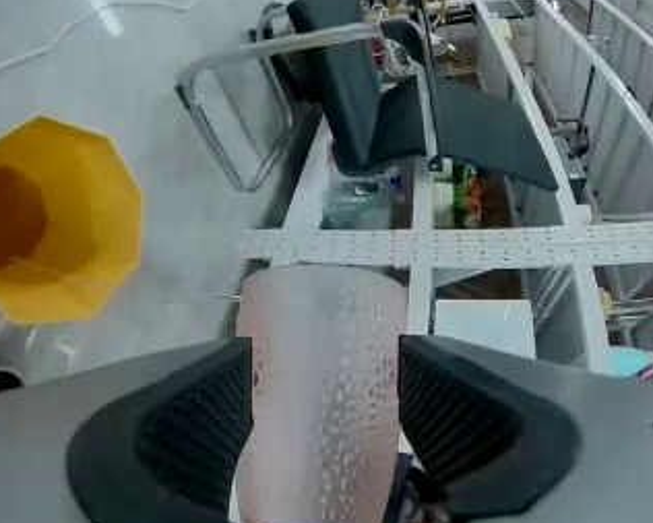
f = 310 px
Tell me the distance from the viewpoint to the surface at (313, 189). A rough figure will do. roughly 113 cm
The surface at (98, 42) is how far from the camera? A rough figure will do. roughly 47 cm
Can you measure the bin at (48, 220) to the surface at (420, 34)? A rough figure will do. roughly 75 cm
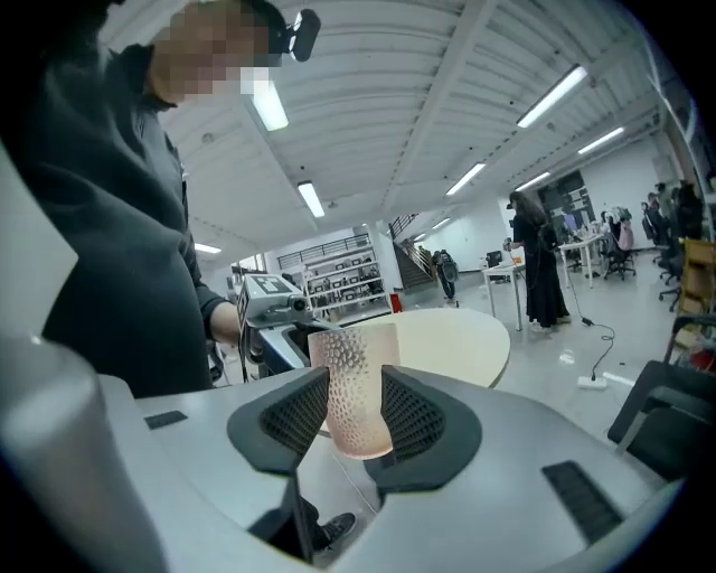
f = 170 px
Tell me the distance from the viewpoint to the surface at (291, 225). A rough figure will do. roughly 415 cm
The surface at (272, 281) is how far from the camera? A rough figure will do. roughly 26 cm
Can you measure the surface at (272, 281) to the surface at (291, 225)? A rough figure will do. roughly 443 cm
